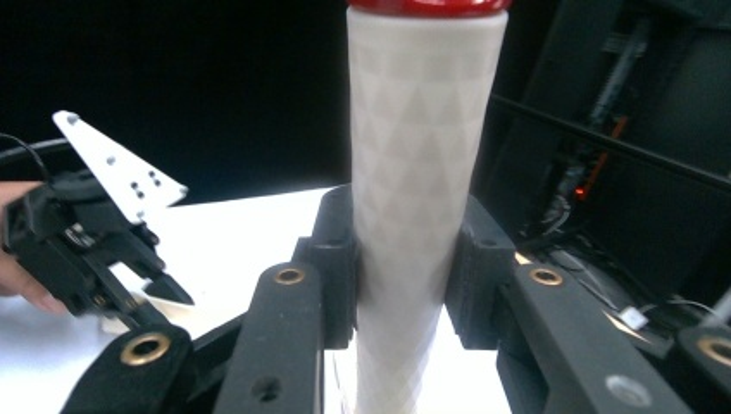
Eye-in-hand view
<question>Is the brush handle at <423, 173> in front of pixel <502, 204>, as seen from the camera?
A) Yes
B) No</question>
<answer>A) Yes</answer>
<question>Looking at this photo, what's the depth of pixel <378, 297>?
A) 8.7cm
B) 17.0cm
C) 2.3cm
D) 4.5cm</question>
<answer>A) 8.7cm</answer>
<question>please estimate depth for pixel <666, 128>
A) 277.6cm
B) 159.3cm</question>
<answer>B) 159.3cm</answer>
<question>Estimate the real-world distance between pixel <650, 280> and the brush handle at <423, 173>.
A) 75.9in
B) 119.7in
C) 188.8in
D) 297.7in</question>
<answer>A) 75.9in</answer>
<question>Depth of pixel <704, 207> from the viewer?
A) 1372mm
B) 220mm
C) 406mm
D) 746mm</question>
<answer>A) 1372mm</answer>
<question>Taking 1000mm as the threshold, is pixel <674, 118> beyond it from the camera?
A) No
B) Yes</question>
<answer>B) Yes</answer>
